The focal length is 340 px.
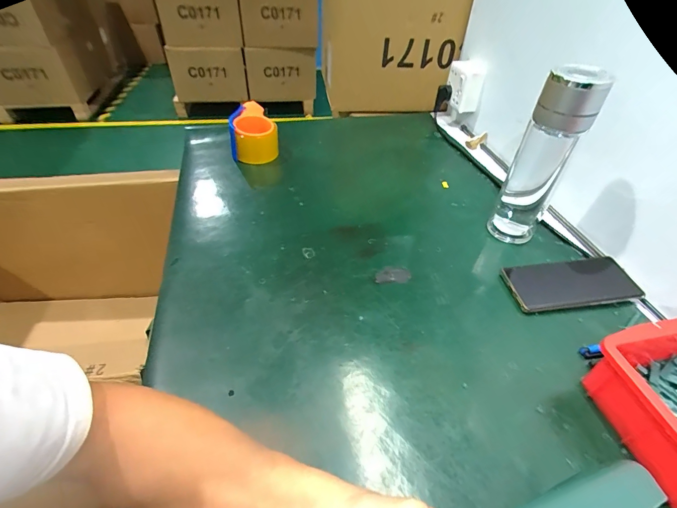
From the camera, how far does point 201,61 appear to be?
6.457 feet

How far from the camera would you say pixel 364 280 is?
48.5 cm

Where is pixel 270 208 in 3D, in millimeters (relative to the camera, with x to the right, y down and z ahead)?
(-118, -79, 595)

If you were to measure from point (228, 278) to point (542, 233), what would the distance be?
1.608 feet

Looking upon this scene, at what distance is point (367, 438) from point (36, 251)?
0.753 meters

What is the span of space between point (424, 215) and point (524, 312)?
229 mm

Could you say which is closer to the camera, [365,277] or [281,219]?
[365,277]

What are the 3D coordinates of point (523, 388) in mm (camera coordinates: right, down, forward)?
(201, 145, 372)

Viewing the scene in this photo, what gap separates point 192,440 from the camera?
10.56 inches

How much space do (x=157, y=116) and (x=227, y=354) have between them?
7.468 ft

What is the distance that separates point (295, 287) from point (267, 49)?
6.751 feet

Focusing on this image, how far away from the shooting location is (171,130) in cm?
216.5

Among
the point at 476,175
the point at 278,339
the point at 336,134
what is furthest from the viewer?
the point at 336,134

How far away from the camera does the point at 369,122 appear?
33.05 inches

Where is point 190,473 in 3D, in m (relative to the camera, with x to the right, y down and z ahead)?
(-0.110, 0.162, 0.254)

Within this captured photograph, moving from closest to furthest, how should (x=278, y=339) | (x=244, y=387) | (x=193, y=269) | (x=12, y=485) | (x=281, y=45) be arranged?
(x=12, y=485) → (x=244, y=387) → (x=278, y=339) → (x=193, y=269) → (x=281, y=45)

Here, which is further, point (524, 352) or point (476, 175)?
point (476, 175)

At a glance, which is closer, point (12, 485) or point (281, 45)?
point (12, 485)

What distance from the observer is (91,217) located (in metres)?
0.653

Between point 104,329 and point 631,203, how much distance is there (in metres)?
0.998

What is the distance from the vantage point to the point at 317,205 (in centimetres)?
61.1

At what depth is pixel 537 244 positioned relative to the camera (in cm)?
54.3

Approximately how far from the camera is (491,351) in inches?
15.77
